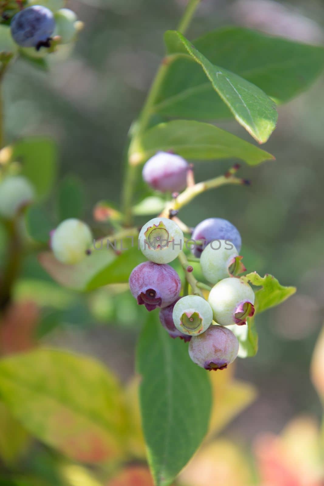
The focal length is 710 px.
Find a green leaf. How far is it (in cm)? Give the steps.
Position in the image: (195, 143)
Edges: (135, 139), (272, 156)
Span in the image = sqrt((272 - 135)^2 + (156 - 139)^2) = 138 px
Actual span: about 3.6 cm
Distance from the camera = focal length * actual span / span in the image = 710 * 3.6 / 138 = 18.5 cm
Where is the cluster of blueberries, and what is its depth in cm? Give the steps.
Position in the image: (213, 268)
Edges: (155, 155), (221, 368)
Span in the image = sqrt((221 - 155)^2 + (368 - 155)^2) = 223 px
Actual span: about 4.8 cm
Distance from the camera = focal length * actual span / span in the image = 710 * 4.8 / 223 = 15.3 cm
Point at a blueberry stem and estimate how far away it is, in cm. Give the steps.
Position in the image: (198, 191)
Edges: (160, 215), (238, 177)
Span in the image = sqrt((238 - 160)^2 + (215 - 177)^2) = 87 px
Actual span: about 2.2 cm
Distance from the camera = focal length * actual span / span in the image = 710 * 2.2 / 87 = 18.0 cm
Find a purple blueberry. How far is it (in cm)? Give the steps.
Position in the image: (214, 348)
Edges: (189, 355), (238, 341)
Span in the image = sqrt((238 - 189)^2 + (355 - 341)^2) = 51 px
Actual span: about 1.1 cm
Distance from the camera = focal length * actual span / span in the image = 710 * 1.1 / 51 = 15.3 cm
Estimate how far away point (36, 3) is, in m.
0.182
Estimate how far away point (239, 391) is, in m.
0.246
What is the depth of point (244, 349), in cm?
16.9
